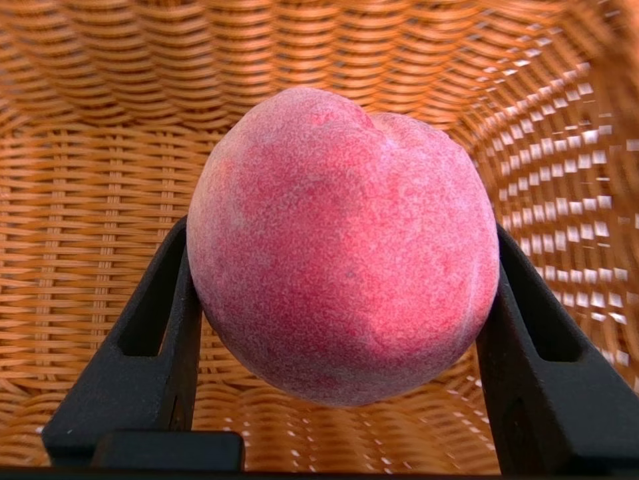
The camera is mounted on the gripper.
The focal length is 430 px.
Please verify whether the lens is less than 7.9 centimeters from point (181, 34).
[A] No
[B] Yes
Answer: [A] No
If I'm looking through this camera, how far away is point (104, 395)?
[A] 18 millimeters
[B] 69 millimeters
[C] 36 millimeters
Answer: [B] 69 millimeters
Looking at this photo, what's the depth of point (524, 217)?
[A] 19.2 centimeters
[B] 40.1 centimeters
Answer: [A] 19.2 centimeters
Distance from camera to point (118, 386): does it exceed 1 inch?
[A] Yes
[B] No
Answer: [A] Yes
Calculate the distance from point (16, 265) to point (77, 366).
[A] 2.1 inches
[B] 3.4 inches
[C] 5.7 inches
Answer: [A] 2.1 inches
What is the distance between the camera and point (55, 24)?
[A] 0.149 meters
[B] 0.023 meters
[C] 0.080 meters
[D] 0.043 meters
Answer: [A] 0.149 meters
